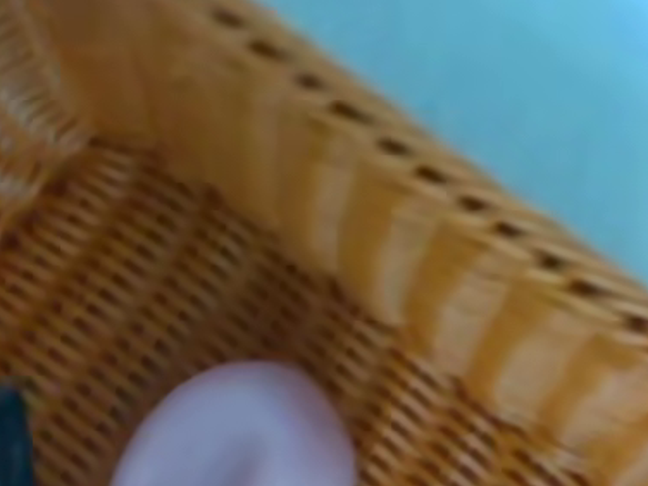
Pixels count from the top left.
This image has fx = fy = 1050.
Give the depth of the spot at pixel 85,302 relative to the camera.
The depth is 31.6cm.
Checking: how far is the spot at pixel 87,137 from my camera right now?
The spot at pixel 87,137 sits about 31.9cm away.
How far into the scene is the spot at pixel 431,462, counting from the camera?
It's roughly 30.7cm from the lens.
